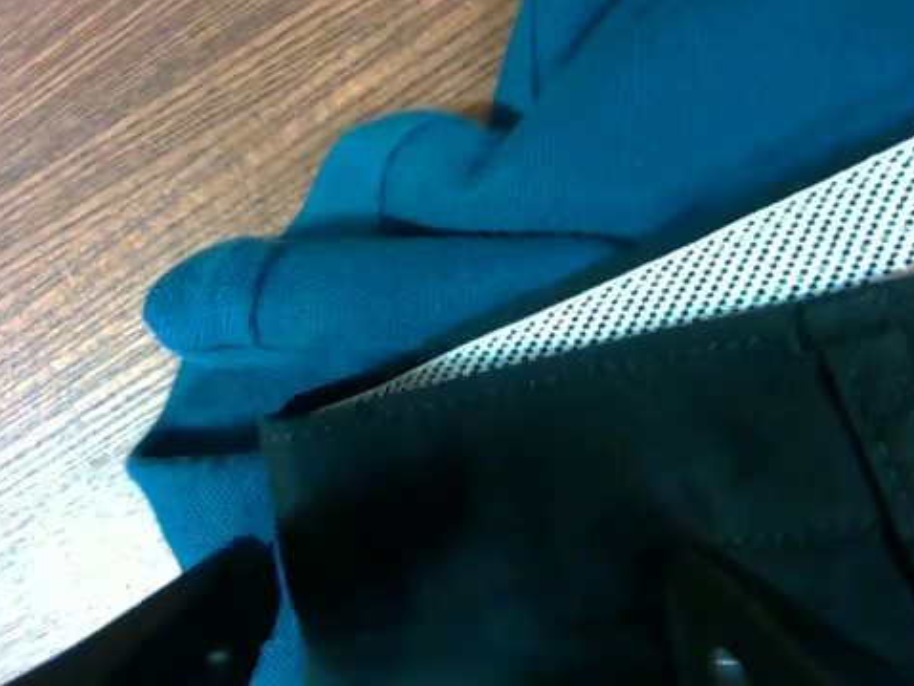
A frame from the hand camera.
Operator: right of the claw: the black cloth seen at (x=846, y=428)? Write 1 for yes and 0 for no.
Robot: 1
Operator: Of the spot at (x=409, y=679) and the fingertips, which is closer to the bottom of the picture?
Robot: the spot at (x=409, y=679)
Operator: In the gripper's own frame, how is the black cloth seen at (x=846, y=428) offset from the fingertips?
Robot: right by 5.5 cm; up by 2.2 cm; forward by 0.5 cm
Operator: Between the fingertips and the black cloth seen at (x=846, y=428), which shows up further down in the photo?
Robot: the fingertips
